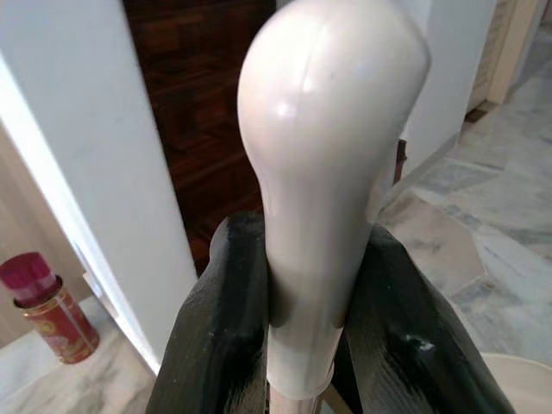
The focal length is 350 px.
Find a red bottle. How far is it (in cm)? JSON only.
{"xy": [40, 297], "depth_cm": 81.4}
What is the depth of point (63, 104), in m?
0.433
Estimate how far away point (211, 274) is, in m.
0.066
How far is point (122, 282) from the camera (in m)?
0.608
